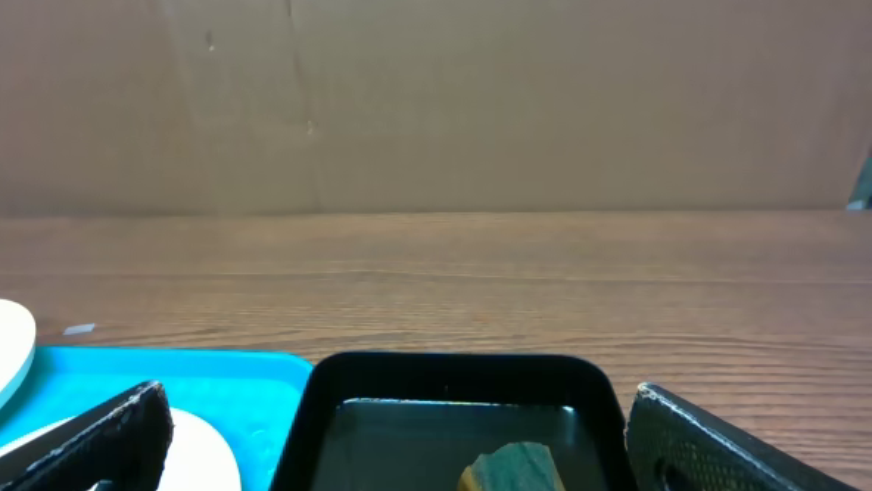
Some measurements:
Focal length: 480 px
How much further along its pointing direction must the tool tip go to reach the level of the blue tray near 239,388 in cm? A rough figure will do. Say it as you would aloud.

Twenty centimetres.

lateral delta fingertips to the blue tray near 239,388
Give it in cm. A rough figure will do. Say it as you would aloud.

Left by twelve centimetres.

